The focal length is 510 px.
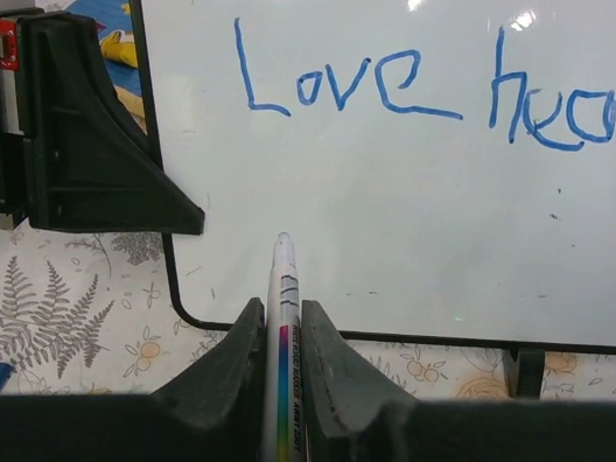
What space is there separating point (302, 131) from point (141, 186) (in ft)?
0.29

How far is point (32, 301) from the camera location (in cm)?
34.8

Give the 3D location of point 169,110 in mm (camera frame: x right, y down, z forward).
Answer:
(-71, -61, 257)

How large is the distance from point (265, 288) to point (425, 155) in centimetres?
11.3

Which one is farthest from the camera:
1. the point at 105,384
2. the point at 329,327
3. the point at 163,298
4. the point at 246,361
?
the point at 163,298

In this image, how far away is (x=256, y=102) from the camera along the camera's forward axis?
0.25m

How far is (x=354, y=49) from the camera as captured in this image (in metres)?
0.23

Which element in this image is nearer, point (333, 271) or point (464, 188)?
point (464, 188)

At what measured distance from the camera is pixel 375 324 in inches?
11.38

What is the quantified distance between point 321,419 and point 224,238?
21.3 cm

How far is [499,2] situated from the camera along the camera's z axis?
0.22 meters

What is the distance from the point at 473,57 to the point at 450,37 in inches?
0.53

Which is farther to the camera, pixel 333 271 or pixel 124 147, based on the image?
pixel 333 271

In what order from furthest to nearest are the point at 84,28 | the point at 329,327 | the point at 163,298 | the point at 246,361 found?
the point at 163,298 > the point at 84,28 > the point at 329,327 > the point at 246,361

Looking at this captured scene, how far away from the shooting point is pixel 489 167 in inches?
9.75

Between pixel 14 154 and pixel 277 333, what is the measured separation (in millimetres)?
179

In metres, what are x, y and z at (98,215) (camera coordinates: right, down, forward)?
(-0.111, -0.008, 0.262)

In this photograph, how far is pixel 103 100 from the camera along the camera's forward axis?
0.818 feet

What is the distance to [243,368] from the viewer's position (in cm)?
9.2

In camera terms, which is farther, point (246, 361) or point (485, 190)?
point (485, 190)

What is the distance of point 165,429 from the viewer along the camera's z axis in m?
0.04

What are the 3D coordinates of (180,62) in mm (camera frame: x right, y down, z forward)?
(-63, -83, 248)

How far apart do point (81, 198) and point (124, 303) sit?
0.11m
